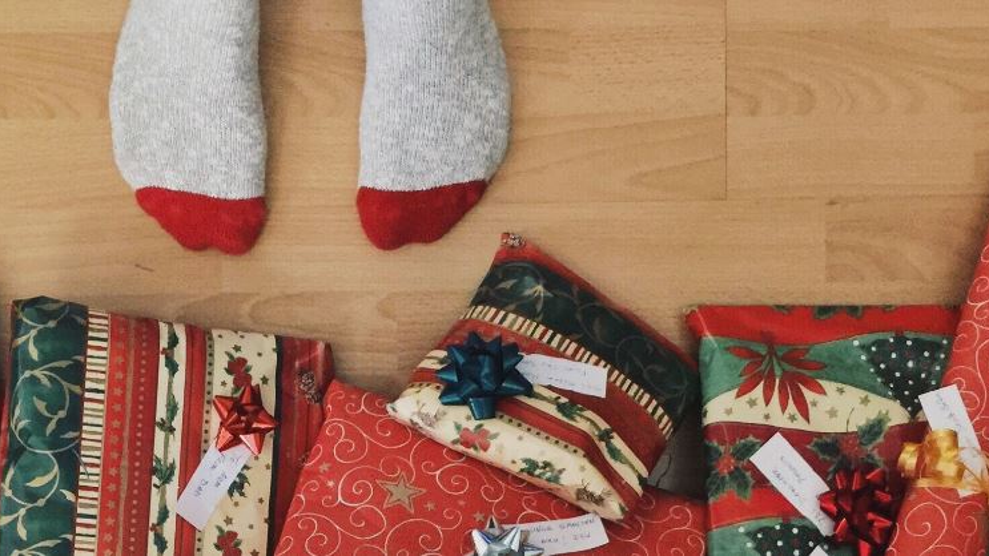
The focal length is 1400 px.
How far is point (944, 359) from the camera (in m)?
0.90
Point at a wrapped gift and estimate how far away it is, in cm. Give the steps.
Pixel: (551, 383)
Edge pixels: (447, 334), (666, 439)
Span in pixels = sqrt((666 - 447)**2 + (439 - 334)**2) = 243 px
True span ~ 15.2 cm
Distance = focal length * true span / span in pixels = 1400 * 15.2 / 243 = 87.6 cm
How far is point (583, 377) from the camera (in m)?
0.88
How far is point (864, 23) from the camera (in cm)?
95.3
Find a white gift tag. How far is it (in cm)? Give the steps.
Pixel: (959, 420)
Edge pixels: (935, 390), (983, 475)
Span in pixels = sqrt((983 - 935)**2 + (475 - 390)**2) = 98 px
True span ~ 6.1 cm
Distance = focal length * true span / span in pixels = 1400 * 6.1 / 98 = 87.1 cm
